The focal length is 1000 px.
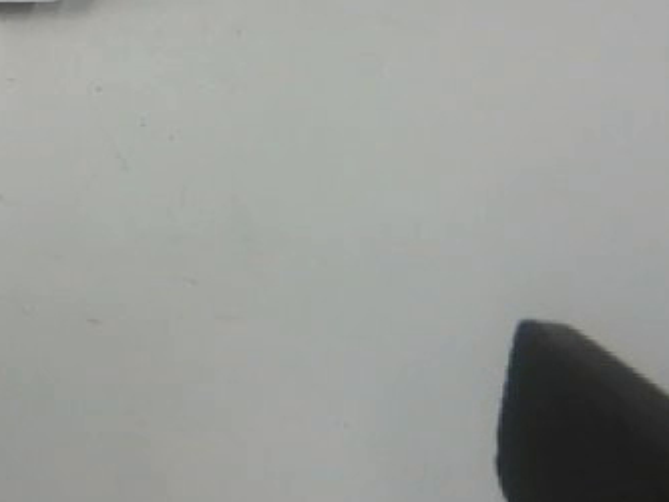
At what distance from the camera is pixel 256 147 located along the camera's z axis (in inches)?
18.46

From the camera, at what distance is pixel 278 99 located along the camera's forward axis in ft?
1.595

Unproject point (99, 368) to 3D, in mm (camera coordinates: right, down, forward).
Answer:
(-94, 47, 403)

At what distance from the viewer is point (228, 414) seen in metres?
0.393

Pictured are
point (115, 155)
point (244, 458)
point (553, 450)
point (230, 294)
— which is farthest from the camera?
point (115, 155)

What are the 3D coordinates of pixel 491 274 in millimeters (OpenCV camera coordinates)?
(64, 9, 433)

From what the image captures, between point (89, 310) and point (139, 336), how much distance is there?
25 millimetres

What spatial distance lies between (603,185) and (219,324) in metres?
0.182

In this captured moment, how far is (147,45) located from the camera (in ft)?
1.658

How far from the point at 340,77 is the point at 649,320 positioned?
179 millimetres

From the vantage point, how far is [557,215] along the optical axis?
452 mm

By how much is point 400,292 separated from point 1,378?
0.546 feet

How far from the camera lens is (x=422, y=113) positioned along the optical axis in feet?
1.587

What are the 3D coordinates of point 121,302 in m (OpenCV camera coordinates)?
(-0.089, 0.022, 0.420)

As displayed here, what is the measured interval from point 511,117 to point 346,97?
0.078m

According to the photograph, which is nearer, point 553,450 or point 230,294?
point 553,450

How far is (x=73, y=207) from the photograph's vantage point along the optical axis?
0.447m

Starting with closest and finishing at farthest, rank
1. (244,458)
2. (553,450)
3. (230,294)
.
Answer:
(553,450)
(244,458)
(230,294)

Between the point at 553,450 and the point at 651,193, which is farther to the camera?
the point at 651,193

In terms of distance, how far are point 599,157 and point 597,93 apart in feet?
0.132

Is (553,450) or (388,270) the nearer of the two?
(553,450)

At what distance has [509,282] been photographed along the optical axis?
43.2cm

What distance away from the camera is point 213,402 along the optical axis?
0.396 m
